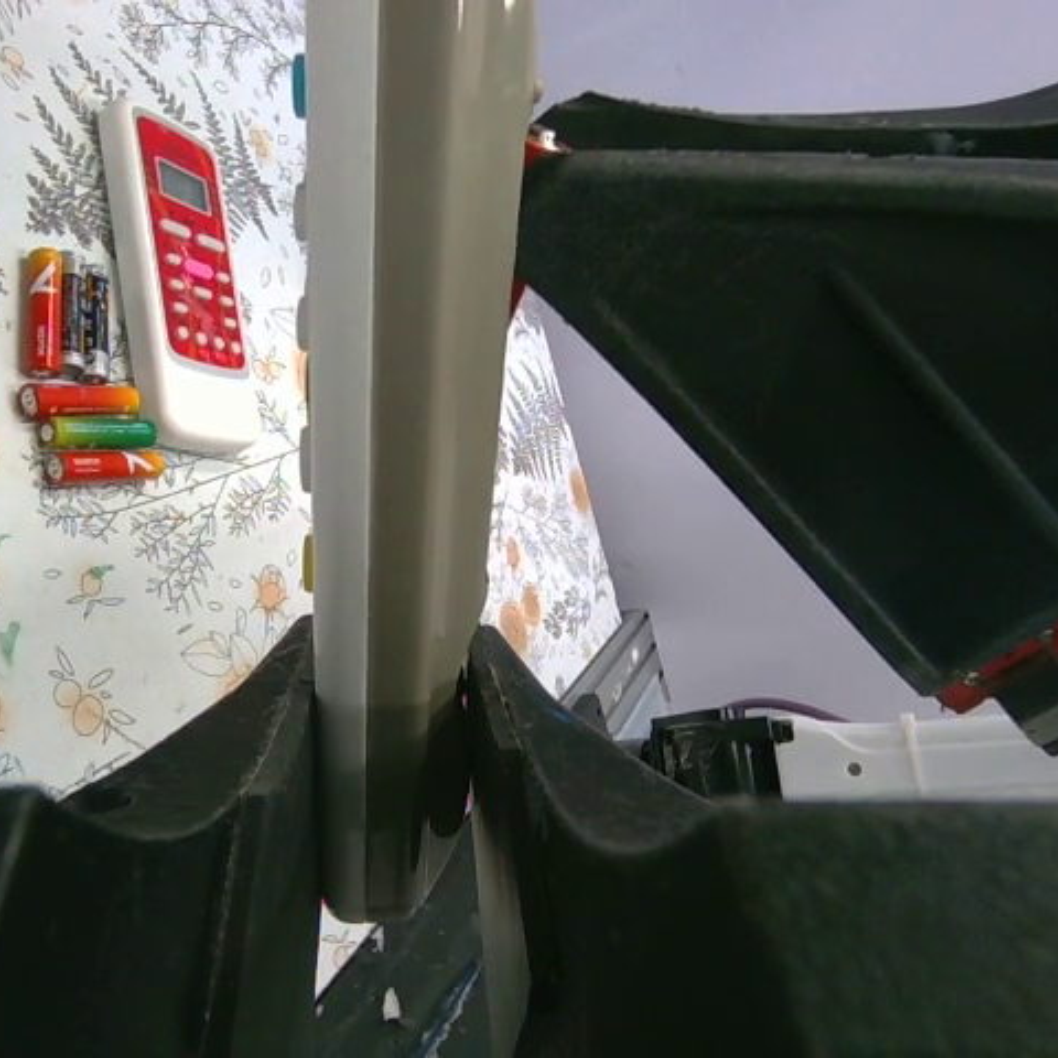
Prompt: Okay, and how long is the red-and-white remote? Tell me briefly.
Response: The length of the red-and-white remote is about 13.2 cm.

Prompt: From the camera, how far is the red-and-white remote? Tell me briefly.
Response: From the viewpoint of this photo, the red-and-white remote is 31.8 cm away.

